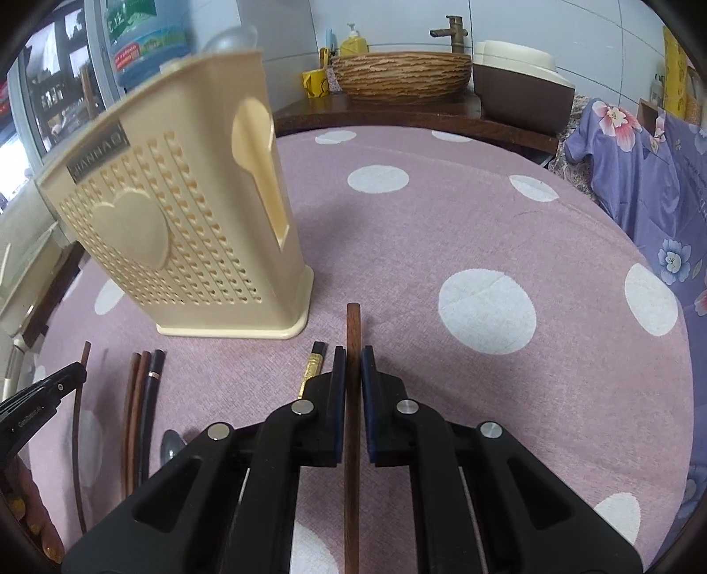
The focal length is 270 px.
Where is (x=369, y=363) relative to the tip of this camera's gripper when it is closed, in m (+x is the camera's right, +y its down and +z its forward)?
(0.006, -0.007, -0.028)

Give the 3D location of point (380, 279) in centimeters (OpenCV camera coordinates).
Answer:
(2.0, -0.5, 19.0)

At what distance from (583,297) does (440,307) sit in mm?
121

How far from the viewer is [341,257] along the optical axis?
21.0cm

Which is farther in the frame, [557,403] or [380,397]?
[557,403]

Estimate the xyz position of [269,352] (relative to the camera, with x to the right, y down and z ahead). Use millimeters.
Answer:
(-52, 42, 162)

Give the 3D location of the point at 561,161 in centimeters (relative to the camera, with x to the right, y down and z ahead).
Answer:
(45.5, -27.0, 41.3)

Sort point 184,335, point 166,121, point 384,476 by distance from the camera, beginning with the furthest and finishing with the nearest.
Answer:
point 184,335 > point 384,476 > point 166,121

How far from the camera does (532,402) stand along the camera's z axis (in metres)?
0.117

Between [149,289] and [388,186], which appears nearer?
[149,289]

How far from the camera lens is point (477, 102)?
556 mm

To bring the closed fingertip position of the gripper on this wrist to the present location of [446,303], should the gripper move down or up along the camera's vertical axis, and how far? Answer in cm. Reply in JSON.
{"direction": "up", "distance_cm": 2.5}

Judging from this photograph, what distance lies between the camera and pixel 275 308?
0.150 m

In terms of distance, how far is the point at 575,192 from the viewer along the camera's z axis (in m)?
0.243

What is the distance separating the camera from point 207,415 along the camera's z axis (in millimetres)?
135

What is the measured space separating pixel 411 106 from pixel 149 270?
63.4cm

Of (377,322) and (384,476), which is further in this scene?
(377,322)

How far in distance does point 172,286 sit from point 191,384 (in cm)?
6.8

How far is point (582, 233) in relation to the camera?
7.68 inches

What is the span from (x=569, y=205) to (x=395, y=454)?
1.042 ft

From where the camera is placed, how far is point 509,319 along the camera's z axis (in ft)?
0.504

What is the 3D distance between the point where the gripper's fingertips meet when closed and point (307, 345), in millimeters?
43

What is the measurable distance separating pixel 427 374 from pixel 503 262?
0.109m

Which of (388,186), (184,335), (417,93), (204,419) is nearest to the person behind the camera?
(204,419)

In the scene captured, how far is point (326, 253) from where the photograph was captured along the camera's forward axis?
0.216 metres

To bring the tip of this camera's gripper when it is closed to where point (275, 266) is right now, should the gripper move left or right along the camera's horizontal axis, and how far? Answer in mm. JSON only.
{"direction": "left", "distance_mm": 40}

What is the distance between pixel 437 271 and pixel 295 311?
0.102m
